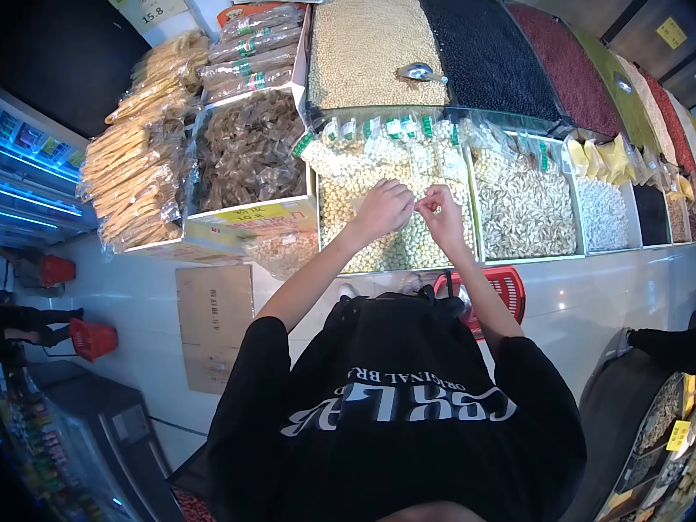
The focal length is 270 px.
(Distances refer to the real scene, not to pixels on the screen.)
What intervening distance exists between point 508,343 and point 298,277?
350 mm

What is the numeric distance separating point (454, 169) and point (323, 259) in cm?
42.7

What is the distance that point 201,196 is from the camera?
73.4 centimetres

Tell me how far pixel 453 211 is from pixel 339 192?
346mm

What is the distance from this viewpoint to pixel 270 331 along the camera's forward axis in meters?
0.358

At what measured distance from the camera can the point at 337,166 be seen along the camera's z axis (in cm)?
65.6

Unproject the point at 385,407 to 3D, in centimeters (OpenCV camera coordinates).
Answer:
(3.4, 14.2, 23.0)

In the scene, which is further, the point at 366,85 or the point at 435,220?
the point at 366,85

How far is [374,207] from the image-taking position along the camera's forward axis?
44.0 centimetres

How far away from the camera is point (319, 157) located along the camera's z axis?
65.7cm

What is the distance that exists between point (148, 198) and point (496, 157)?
38.51 inches

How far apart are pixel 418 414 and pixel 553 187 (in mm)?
851

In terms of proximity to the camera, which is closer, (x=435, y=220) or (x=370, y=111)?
(x=435, y=220)

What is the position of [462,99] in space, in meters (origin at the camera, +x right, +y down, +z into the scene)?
(0.306, -0.447, 0.590)

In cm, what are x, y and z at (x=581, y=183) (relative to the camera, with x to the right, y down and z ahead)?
(86.2, -29.1, 67.8)

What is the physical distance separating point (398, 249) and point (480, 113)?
0.469 metres

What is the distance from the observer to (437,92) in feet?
2.014

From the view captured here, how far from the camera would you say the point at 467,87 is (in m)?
0.581

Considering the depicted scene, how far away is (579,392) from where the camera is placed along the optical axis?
1506 millimetres

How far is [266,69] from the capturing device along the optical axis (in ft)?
2.321
